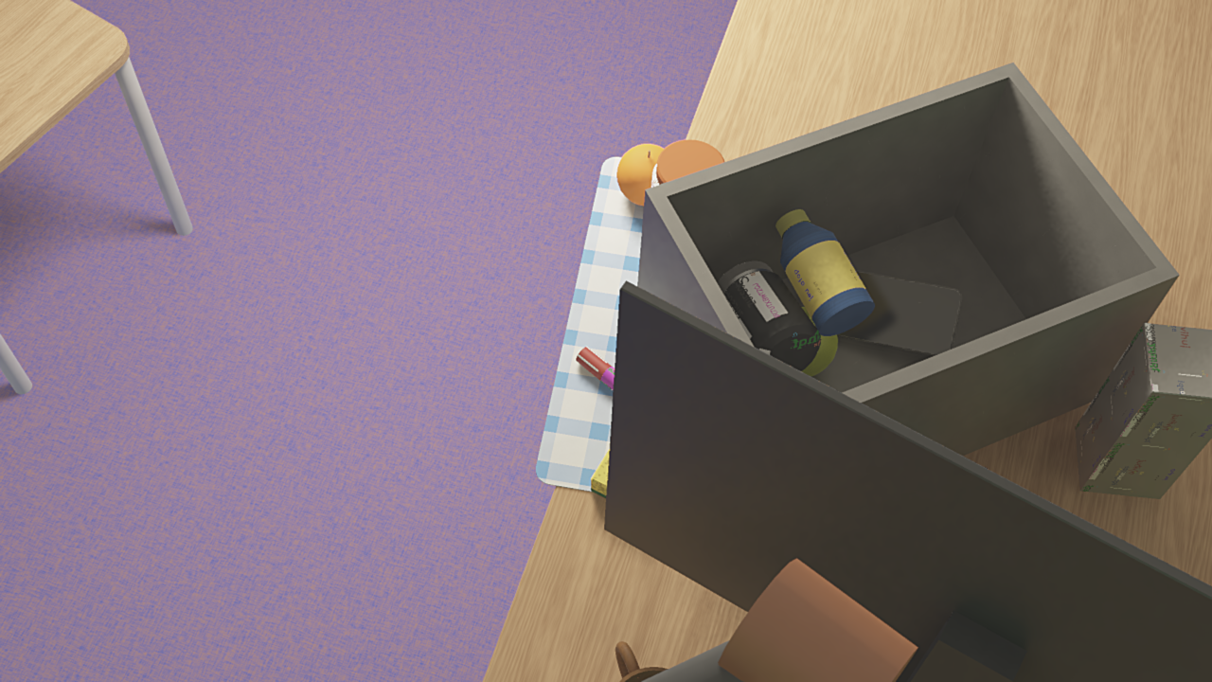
1. Using depth, how far is the bottle near x=822, y=275 from the jar near x=771, y=314, in metres?
Approx. 0.06 m.
2. Which one is more distant from the lens: the box near x=1149, y=414 or the spot at x=516, y=478?
The spot at x=516, y=478.
3. which of the bottle near x=822, y=275 and the spot at x=1131, y=44 does the camera see from farther away
The spot at x=1131, y=44.
4. farther from camera: the spot at x=298, y=280 than the jar near x=771, y=314?
Yes.
5. Estimate depth: the phone near x=908, y=314. Answer in metres.
Approx. 1.40 m.
